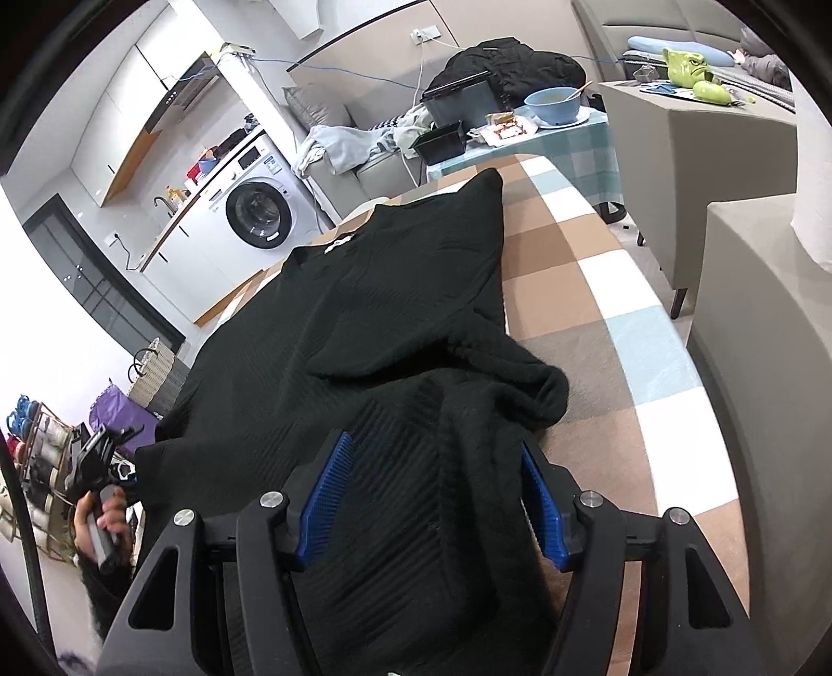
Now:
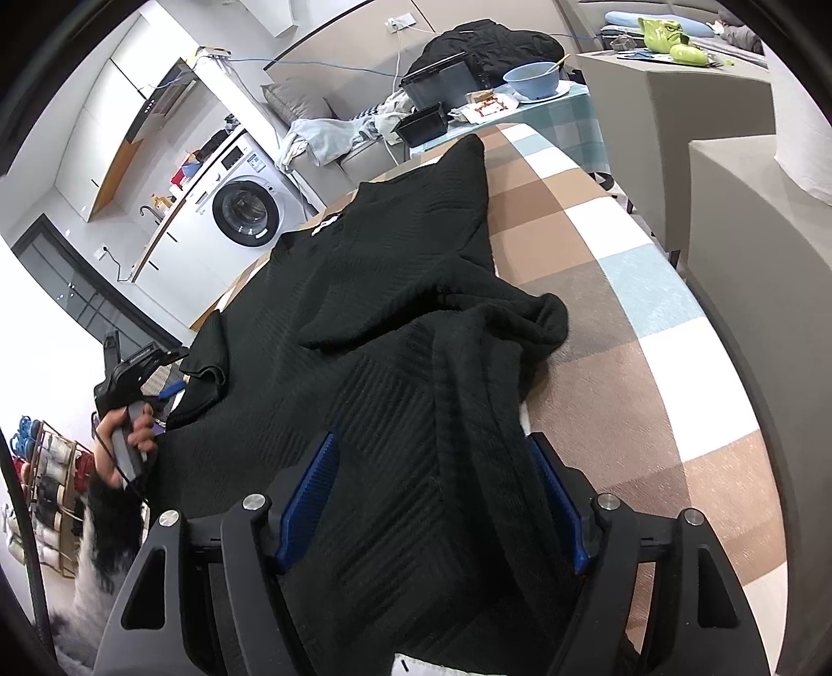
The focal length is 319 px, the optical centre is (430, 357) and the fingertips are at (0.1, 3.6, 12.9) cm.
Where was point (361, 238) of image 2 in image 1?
[373, 267]
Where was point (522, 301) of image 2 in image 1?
[527, 365]
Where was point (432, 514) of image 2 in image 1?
[427, 554]
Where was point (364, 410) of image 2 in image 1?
[370, 451]
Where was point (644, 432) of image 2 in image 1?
[627, 493]
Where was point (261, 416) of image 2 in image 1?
[266, 441]
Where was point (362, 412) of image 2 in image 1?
[368, 453]
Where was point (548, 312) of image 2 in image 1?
[550, 387]
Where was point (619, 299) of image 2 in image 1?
[621, 362]
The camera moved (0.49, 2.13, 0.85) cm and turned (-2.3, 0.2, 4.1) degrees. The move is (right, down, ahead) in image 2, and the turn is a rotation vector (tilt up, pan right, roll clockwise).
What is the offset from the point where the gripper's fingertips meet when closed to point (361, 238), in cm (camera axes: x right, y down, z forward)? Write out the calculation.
In image 1: (373, 267)
Lens distortion: too large to triangulate
Depth ≈ 31.9 cm
Right of the camera ≈ -7.5 cm
Down from the camera ≈ -12.7 cm
From the fingertips = (right, down, depth) - fingertips = (-7.5, -12.7, 31.9) - (0.1, 3.6, 12.9) = (-7.6, -16.3, 19.0) cm
Would closing now pinch that exact spot? no
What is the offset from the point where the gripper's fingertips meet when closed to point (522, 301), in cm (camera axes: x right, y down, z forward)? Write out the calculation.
In image 1: (527, 365)
Lens distortion: small
Corrected for the turn = (527, 365) rotated by (2.3, -0.2, -4.1) degrees = (526, 345)
Shift in y = 345 - 301 = 44 px
Pixels from centre = 345 - 357 = -12 px
Depth = (focal length · move down - pixels from centre · move ahead) / shift = (319 · 2.13 - (-12) · 0.85) / 44 = (679.47 - (-10.2)) / 44 = 689.67 / 44 = 15.7 cm
Right of the camera ≈ 4.7 cm
Down from the camera ≈ -2.9 cm
From the fingertips = (right, down, depth) - fingertips = (4.7, -2.9, 15.7) - (0.1, 3.6, 12.9) = (4.6, -6.5, 2.8) cm
Would closing now pinch that exact spot? no
